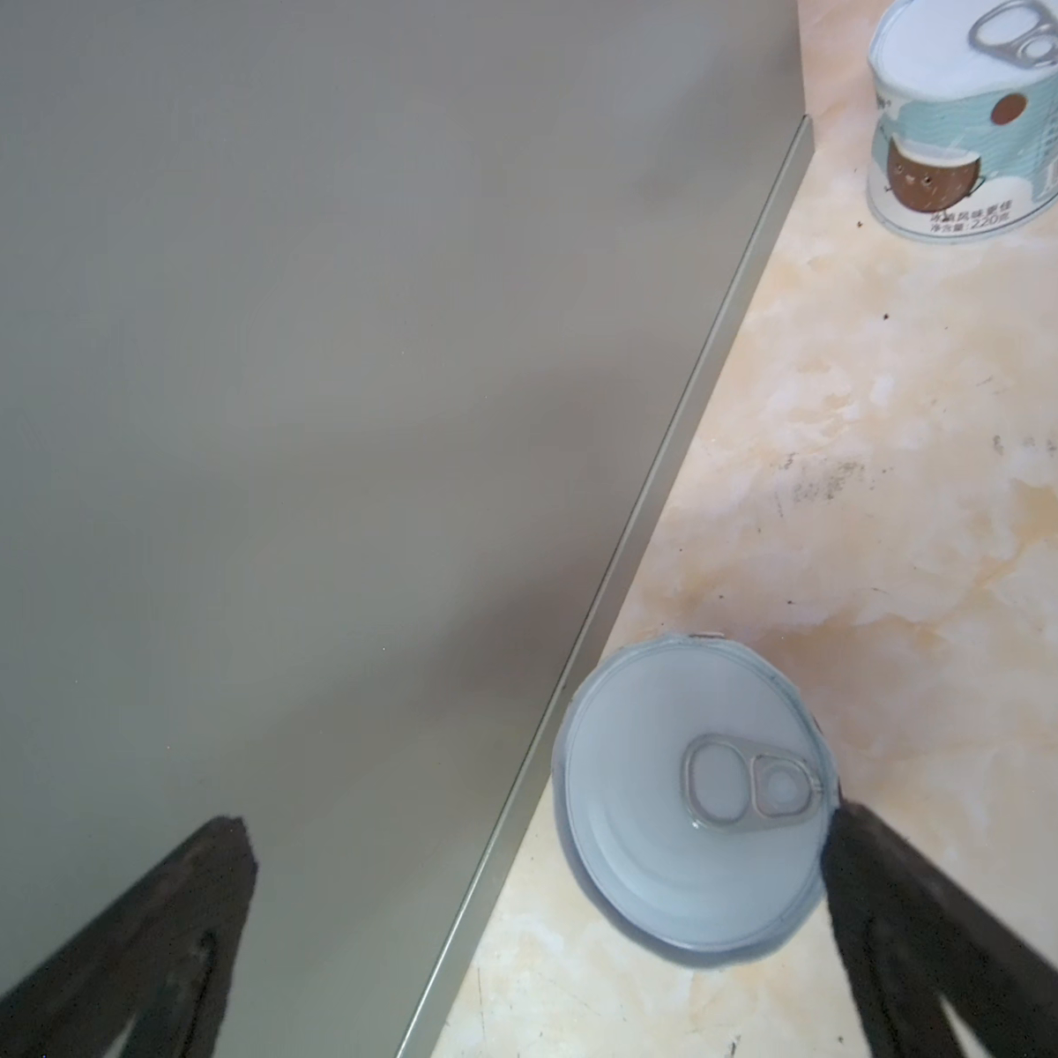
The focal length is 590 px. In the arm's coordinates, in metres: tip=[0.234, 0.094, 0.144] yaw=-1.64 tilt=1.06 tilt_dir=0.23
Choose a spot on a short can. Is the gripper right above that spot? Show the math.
Short can: pixel (991, 75)
Where the gripper would land: (664, 848)
Gap right in the picture ≈ 0.140 m
Gap up in the picture ≈ 0.211 m
Picture right, in the arm's axes = (cos(yaw), sin(yaw)) = (cos(-1.64), sin(-1.64)) = (-0.069, -0.998)
Picture up, in the arm's axes = (-sin(yaw), cos(yaw)) = (0.998, -0.069)
Move = gap right × picture right + gap up × picture up = 0.140 × (-0.069, -0.998) + 0.211 × (0.998, -0.069) = (0.201, -0.154) m
New position = tip + move = (0.234, 0.094) + (0.201, -0.154) = (0.435, -0.060) m
Length of the move = √(0.201² + (-0.154)²) = 0.253 m
Lined up (within 0.02 m)? 0.253 ≥ 0.02, so no
